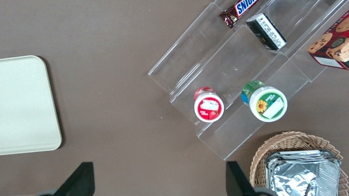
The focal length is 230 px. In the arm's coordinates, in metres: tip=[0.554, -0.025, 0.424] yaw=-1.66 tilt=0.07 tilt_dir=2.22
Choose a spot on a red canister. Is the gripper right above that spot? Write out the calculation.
Red canister: at (207, 104)
Spot straight below the gripper: (180, 77)
Error right in the image ~ 0.055 m
Error up in the image ~ -0.028 m
Image right, in the arm's axes = (cos(yaw), sin(yaw)) = (cos(-1.66), sin(-1.66)) = (-0.089, -0.996)
Image up, in the arm's axes = (-sin(yaw), cos(yaw)) = (0.996, -0.089)
Move = error right * image right + error up * image up = 0.055 * (-0.089, -0.996) + (-0.028) * (0.996, -0.089) = (-0.033, -0.052) m
Target = tip + move = (0.554, -0.025) + (-0.033, -0.052) = (0.521, -0.077) m
Distance to move = sqrt((-0.033)**2 + (-0.052)**2) = 0.062 m
Lined up (within 0.02 m)? 0.062 >= 0.02, so no
